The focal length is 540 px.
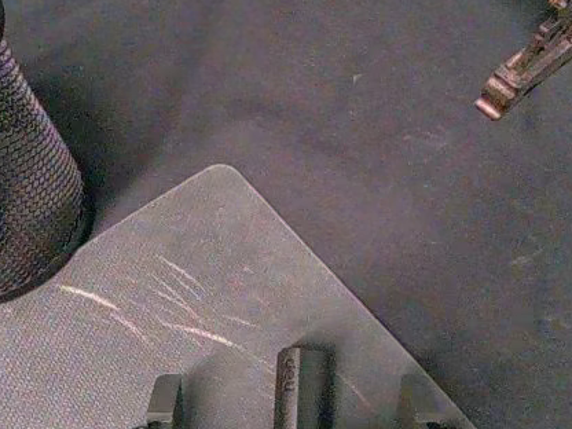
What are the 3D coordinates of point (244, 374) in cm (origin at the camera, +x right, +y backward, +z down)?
(-1.6, -19.9, 5.9)

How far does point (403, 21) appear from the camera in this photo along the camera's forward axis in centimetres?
28.9

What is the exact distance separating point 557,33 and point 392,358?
0.519 ft

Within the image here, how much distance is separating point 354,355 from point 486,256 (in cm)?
7.1

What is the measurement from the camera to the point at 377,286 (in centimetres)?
21.8

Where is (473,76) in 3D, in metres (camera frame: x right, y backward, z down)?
(0.093, -0.273, -0.069)

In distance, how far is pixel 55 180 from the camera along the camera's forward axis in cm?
19.3

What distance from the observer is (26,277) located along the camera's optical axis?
20.3 centimetres

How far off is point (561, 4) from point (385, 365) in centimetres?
15.9

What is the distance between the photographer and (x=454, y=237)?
23.0cm

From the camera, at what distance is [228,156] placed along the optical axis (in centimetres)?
24.5

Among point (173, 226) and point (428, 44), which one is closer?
point (173, 226)

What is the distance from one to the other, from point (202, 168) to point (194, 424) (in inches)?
4.26

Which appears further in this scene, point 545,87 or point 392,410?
point 545,87

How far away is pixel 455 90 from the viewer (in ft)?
0.880

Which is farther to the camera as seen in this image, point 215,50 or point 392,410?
point 215,50

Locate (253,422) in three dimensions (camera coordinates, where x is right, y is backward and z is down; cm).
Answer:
(-1.2, -19.1, 7.4)

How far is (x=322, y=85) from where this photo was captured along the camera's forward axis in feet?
0.875

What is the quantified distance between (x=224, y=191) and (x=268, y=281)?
1.80 inches

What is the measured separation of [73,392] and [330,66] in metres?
0.189

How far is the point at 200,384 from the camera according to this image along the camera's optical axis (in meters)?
0.196
